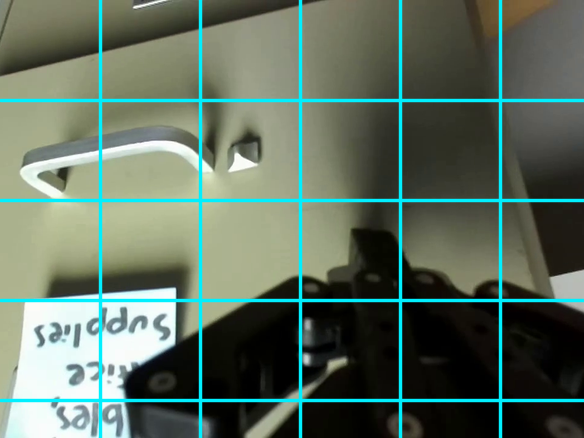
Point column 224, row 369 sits nine centimetres from the camera.
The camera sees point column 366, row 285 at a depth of twelve centimetres.
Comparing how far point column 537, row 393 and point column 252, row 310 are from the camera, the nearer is point column 537, row 393.
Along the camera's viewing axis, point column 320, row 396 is nine centimetres out.
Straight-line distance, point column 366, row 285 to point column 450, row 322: three centimetres.
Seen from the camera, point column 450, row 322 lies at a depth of ten centimetres.
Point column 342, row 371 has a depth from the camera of nine centimetres.
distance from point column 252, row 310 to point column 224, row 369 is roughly two centimetres
